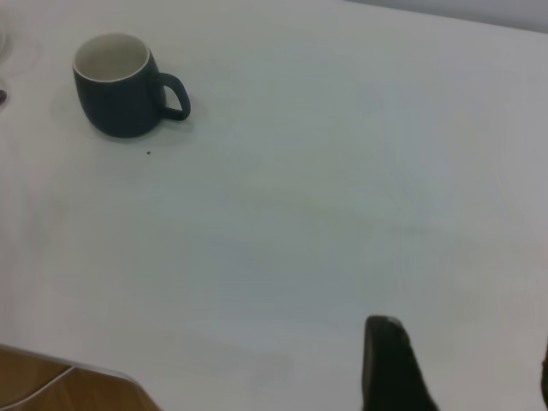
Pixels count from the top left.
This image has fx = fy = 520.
Not the length, the width: how wide is the cup @ (121, 83)?
A) 17 centimeters B) 3 centimeters C) 5 centimeters D) 9 centimeters
D

